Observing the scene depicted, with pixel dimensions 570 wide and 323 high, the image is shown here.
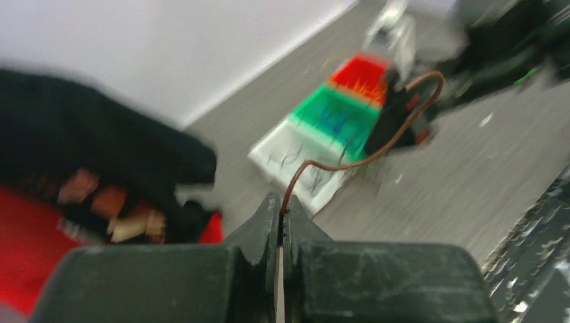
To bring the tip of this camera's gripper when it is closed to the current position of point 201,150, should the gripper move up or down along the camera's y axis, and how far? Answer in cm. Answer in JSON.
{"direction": "up", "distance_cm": 3.5}

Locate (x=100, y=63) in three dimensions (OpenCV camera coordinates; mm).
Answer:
(-390, -211, 609)

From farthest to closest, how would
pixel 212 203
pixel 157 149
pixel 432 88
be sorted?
pixel 212 203, pixel 157 149, pixel 432 88

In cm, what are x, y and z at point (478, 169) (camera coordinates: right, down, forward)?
(36.7, 1.1, 54.6)

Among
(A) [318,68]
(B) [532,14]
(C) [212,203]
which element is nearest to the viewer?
(B) [532,14]

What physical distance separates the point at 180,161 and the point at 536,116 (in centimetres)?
67.9

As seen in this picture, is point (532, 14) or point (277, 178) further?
point (277, 178)

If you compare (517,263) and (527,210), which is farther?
(527,210)

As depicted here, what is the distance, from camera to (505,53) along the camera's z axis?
0.276m

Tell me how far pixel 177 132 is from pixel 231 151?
0.346m

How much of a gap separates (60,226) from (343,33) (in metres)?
0.846

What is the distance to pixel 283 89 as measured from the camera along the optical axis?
0.779m

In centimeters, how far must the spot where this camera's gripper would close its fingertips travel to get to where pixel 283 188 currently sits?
46.6

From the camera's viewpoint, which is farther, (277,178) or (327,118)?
(327,118)

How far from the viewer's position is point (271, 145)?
2.054ft

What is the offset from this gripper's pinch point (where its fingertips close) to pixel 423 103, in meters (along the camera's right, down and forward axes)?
(0.160, -0.085, 0.178)

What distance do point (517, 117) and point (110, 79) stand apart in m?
0.868

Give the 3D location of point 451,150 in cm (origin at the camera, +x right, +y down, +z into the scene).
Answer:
(33.4, -2.6, 57.8)

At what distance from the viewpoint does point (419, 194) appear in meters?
0.544

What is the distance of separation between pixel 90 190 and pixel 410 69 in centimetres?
50.0

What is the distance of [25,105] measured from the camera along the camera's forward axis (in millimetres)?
293

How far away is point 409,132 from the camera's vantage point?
0.365 m

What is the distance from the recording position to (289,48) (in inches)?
34.54

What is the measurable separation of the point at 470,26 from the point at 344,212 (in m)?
0.369

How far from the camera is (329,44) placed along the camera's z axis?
846mm

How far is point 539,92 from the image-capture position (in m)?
0.606

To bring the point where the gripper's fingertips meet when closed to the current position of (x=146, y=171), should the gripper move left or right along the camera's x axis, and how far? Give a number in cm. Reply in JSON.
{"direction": "left", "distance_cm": 17.1}
